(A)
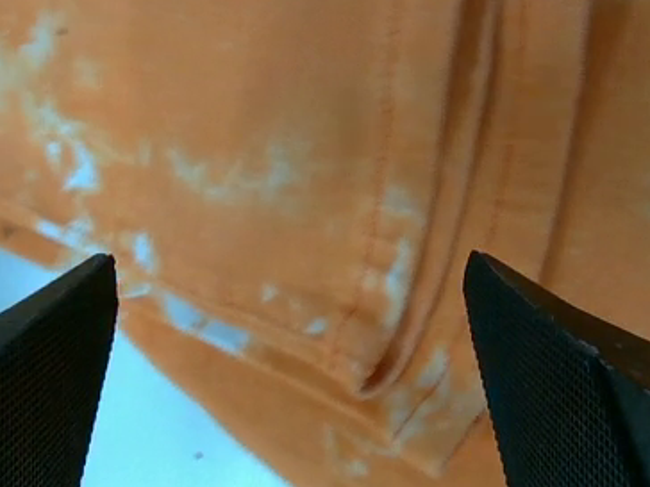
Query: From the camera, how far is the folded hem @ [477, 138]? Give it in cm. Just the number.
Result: 17.1
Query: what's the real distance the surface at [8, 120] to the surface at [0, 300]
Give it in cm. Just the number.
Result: 13.9
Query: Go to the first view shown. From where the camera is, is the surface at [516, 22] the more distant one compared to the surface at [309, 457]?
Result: no
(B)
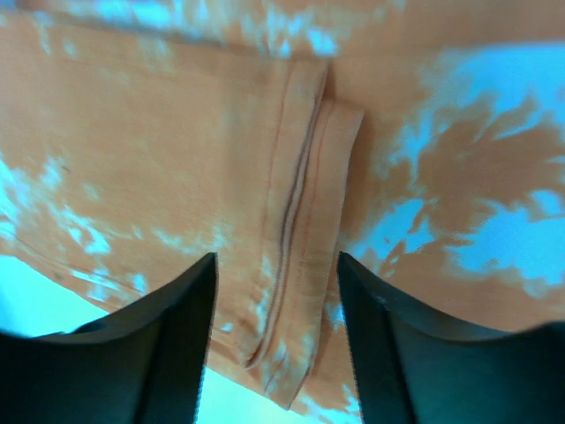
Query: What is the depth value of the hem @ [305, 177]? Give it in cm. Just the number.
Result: 15.6
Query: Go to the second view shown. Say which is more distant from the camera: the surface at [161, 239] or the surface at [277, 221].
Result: surface at [161, 239]
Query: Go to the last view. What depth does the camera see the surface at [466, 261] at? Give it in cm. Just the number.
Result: 14.5
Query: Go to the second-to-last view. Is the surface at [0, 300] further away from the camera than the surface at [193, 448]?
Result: yes
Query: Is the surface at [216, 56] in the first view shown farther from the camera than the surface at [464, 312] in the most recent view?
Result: yes
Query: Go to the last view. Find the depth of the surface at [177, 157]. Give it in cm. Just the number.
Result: 17.8
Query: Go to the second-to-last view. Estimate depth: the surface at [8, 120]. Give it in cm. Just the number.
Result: 25.8
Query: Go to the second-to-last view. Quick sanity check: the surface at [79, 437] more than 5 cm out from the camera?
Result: yes
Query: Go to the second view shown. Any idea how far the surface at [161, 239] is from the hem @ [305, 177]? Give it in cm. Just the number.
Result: 9.6
